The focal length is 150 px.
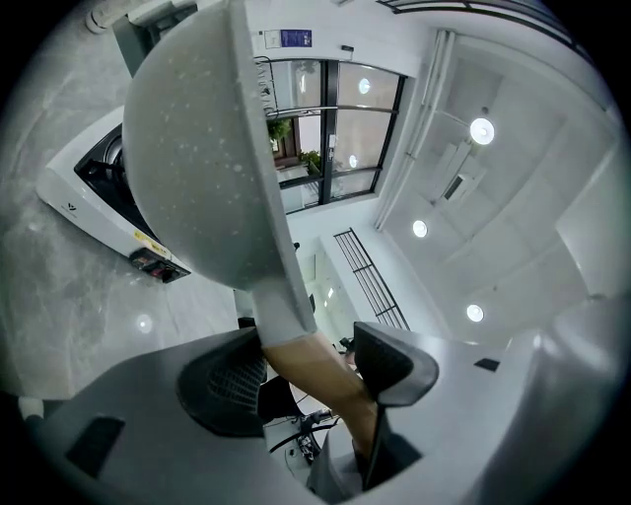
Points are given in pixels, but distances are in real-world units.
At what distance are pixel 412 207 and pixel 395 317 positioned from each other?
10.915 ft

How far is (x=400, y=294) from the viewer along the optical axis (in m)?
4.021

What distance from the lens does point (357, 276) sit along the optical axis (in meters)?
4.311

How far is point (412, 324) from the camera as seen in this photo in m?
3.572

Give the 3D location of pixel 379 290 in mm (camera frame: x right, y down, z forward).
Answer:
(1957, 1132, 4093)

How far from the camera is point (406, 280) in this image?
13.934 ft

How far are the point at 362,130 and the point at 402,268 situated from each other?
13.565ft

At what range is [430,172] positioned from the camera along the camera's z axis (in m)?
2.990

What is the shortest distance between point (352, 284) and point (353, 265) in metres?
0.607

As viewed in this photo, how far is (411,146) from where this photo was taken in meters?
2.661

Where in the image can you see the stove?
(93, 187)

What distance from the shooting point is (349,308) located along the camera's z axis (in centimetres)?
426.9

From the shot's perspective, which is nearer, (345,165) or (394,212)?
(345,165)

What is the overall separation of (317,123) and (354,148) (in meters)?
1.044

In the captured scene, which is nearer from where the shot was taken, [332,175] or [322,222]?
[332,175]

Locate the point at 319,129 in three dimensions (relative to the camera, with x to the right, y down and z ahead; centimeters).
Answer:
(14.9, -245.0, 248.5)

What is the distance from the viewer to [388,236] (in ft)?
16.667

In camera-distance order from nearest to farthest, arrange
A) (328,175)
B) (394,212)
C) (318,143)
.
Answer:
(318,143)
(328,175)
(394,212)
